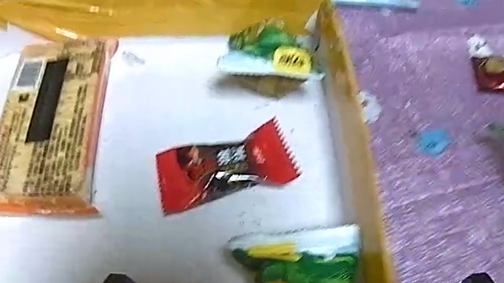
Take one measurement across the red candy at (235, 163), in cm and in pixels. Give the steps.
Physical size ≈ 6.5 cm
Endpoints: (158, 186), (289, 148)
Apparent size = √((289 − 158)² + (186 − 148)²) = 136 px
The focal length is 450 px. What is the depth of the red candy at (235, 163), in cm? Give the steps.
Distance = focal length × physical size ÷ apparent size = 450 × 6.5 ÷ 136 = 21.5 cm
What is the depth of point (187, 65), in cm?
25.6
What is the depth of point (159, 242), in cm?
19.3
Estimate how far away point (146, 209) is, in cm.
20.2
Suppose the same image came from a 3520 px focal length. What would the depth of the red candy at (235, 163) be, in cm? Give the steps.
Distance = focal length × physical size ÷ apparent size = 3520 × 6.5 ÷ 136 = 168.2 cm
